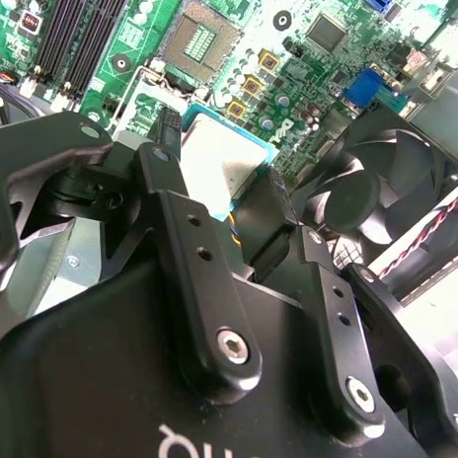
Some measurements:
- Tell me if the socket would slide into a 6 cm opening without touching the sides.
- yep
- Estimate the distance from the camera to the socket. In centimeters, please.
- ~24.6 cm
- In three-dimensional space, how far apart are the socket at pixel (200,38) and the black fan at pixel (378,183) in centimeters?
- ~14.0 cm
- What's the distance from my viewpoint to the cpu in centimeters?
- ~15.0 cm
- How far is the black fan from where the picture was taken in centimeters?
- ~19.6 cm
